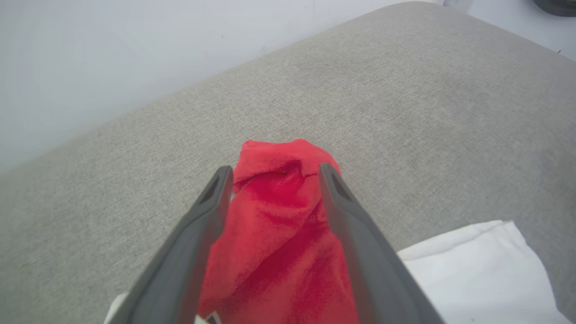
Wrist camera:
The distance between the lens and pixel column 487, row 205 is 0.164 m.
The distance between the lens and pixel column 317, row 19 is 0.527 m.
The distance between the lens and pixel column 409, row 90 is 0.242 m.
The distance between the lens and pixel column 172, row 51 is 0.381 m.
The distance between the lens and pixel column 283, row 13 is 0.464 m.
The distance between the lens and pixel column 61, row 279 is 0.141 m.
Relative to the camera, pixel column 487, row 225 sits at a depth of 0.153 m.
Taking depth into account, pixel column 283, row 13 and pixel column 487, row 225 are 0.494 m apart.
